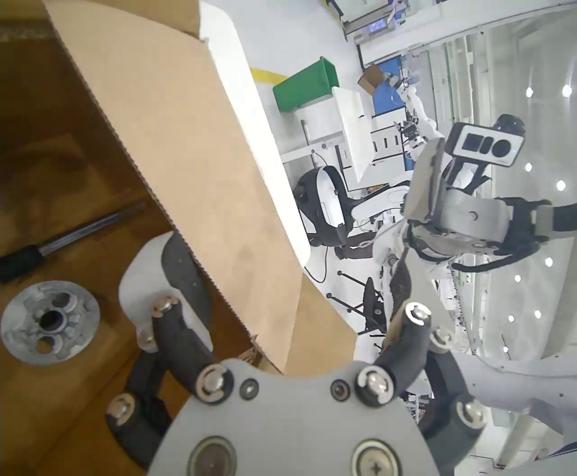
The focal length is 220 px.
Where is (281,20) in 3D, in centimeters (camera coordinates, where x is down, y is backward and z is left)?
(-222.9, -208.5, 13.6)

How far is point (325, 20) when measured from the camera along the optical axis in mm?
3154

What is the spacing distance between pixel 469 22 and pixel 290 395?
6.309m

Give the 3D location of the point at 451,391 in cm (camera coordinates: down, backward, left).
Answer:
(4.9, -6.4, -5.0)

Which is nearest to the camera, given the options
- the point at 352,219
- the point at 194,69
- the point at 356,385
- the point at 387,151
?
the point at 356,385

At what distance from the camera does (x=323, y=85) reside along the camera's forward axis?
4.866 ft

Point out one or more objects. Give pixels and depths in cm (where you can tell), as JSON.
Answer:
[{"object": "screwdriver", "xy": [68, 239], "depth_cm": 18.0}, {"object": "metal disc", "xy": [50, 321]}]

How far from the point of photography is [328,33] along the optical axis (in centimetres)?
322.5

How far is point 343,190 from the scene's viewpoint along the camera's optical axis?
6.274 feet

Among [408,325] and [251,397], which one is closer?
[251,397]

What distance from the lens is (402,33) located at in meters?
4.125

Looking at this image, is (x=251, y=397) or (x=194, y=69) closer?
(x=251, y=397)

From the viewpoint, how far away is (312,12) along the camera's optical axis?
278.2cm

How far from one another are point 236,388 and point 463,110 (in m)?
6.787

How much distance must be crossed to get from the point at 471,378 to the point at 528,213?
0.373 meters

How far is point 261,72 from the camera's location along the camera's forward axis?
1.699 metres

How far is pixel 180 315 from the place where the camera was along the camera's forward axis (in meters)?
0.073

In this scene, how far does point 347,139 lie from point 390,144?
1.753 metres
